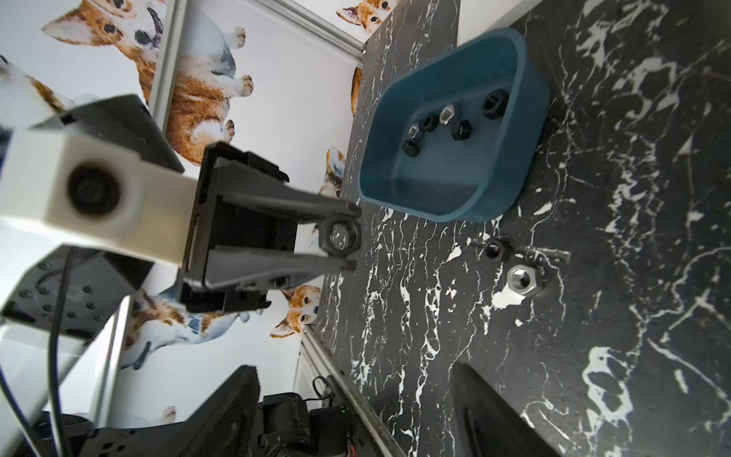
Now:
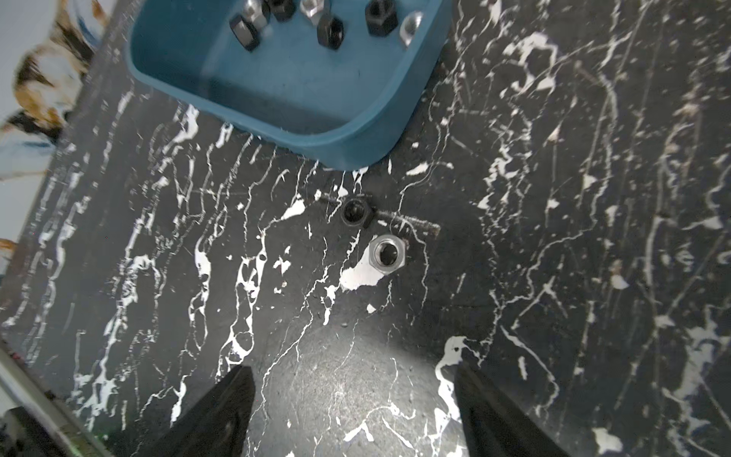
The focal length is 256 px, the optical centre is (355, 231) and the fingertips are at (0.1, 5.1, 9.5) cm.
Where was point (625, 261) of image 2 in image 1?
out of view
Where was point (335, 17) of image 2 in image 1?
[462, 120]
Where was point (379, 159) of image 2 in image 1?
[508, 207]
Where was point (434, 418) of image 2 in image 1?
[588, 417]
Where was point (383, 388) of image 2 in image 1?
[536, 386]
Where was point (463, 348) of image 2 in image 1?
[608, 357]
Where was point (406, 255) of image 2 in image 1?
[539, 280]
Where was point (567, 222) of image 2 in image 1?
[718, 232]
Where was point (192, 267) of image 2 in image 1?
[399, 297]
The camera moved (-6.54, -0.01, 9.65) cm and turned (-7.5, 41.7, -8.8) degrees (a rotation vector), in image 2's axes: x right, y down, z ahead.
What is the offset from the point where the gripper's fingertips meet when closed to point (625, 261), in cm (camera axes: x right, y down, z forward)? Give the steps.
Match in image 1: out of view, so can't triangulate
Depth by eye: about 13.5 cm
Right of the camera: about 14.4 cm
Down from the camera: about 1.5 cm
Offset = (right, down, depth) - fingertips = (14.4, 1.5, 13.5) - (0.1, 5.1, 9.5) = (14.3, -3.6, 4.0) cm
Between the fingers? no
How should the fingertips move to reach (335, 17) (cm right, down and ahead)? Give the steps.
Match in image 1: (462, 120)
Lens distortion: small
Corrected for the turn = (462, 120) rotated by (7.5, -41.7, 8.8) degrees = (287, 87)
Disparity in y = 87 - 17 = 70 px
Pixels from centre = 87 - 231 = -144 px
Depth = (focal length * move down - pixels from centre * move ahead) / disparity = (256 * (-0.01) - (-144) * 9.65) / 70 = (-2.56 - (-1389.6)) / 70 = 1387.04 / 70 = 19.8 cm
Right of the camera: about -1.5 cm
Down from the camera: about -15.5 cm
Offset = (right, down, depth) - fingertips = (-1.5, -15.5, 19.8) - (0.1, 5.1, 9.5) = (-1.6, -20.6, 10.3) cm
Between the fingers? no
